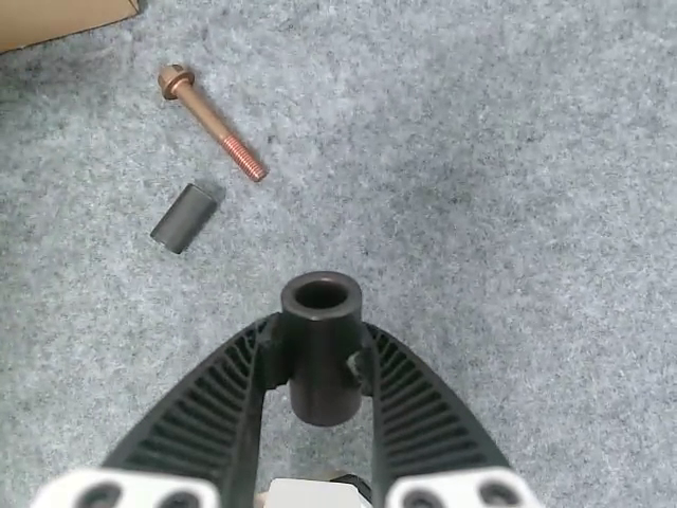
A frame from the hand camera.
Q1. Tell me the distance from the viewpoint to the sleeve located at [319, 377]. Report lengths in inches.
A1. 4.7 inches

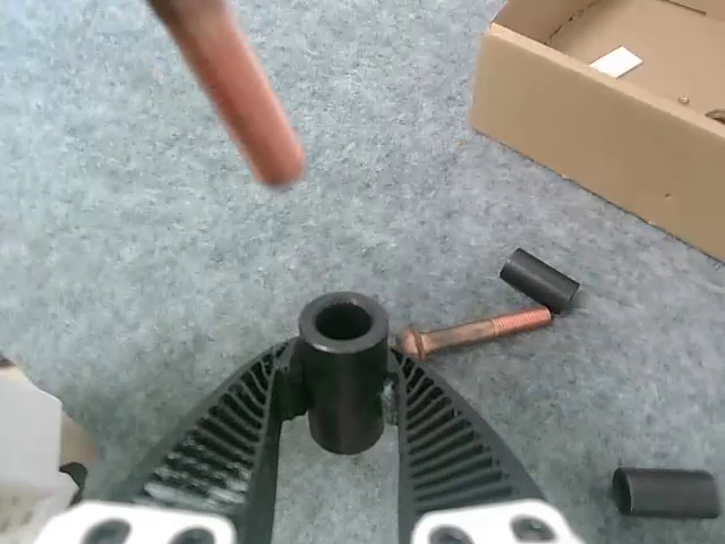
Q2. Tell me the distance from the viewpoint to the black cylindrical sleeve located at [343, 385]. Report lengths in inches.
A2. 4.6 inches

